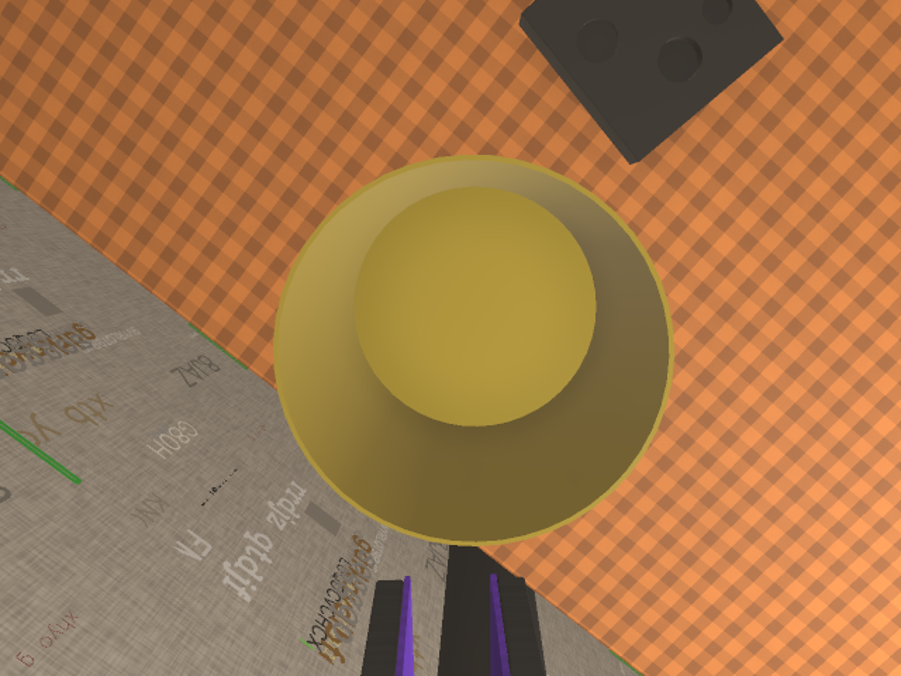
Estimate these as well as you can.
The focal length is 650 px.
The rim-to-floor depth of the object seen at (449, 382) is 0.138 metres.
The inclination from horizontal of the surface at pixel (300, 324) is 89 deg.
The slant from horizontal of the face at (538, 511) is 89 deg.
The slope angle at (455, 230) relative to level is 0 deg.
